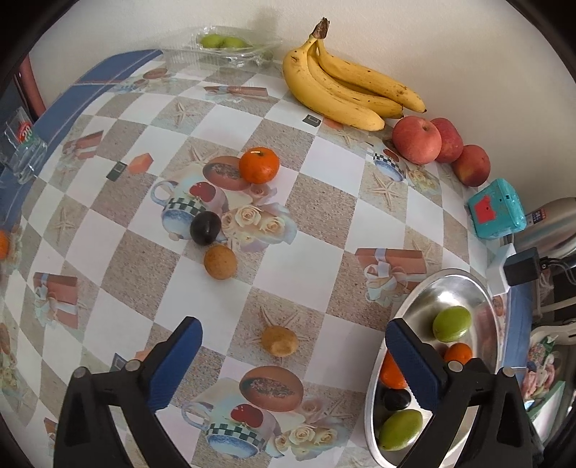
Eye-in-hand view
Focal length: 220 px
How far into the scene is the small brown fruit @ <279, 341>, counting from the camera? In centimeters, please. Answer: Looks like 14.4 cm.
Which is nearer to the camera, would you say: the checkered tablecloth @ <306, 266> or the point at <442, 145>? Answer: The checkered tablecloth @ <306, 266> sits closer.
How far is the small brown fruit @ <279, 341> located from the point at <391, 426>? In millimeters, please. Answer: About 134 mm, straight-line.
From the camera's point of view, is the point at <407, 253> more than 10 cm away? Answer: Yes
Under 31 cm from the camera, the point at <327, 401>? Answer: Yes
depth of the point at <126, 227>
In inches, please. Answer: 6.4 in or so.
